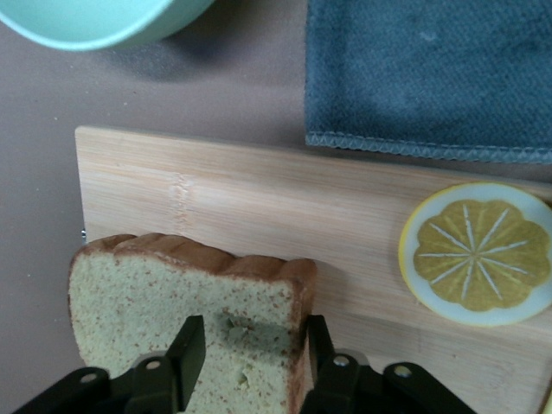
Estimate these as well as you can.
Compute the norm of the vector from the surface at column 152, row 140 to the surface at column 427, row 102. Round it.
13 cm.

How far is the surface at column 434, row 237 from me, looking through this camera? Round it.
13 cm.

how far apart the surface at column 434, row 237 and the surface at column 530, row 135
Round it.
5 cm.

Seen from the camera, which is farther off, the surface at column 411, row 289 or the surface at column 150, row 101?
The surface at column 150, row 101.

